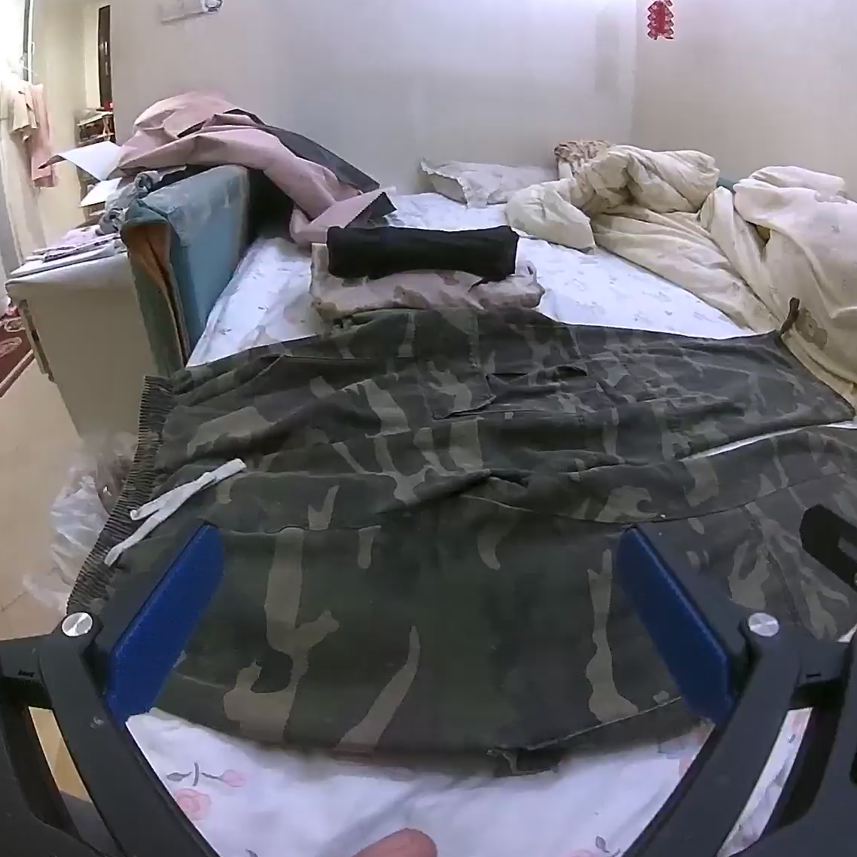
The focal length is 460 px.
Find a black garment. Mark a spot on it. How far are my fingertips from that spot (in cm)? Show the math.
Where the fingertips would meet: at (417, 512), depth ≈ 13.1 cm
Black garment: at (384, 250), depth ≈ 59.7 cm
Forward = object depth − fingertip depth = 59.7 − 13.1 = 46.6 cm
Right of the fingertips ≈ -4.5 cm
Down from the fingertips ≈ -22.4 cm
Distance = √(forward² + right² + down²) = √(46.6² + (-4.5)² + (-22.4)²) = 51.9 cm
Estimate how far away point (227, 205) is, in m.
0.703
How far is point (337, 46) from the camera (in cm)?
128.3
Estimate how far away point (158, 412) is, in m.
0.430
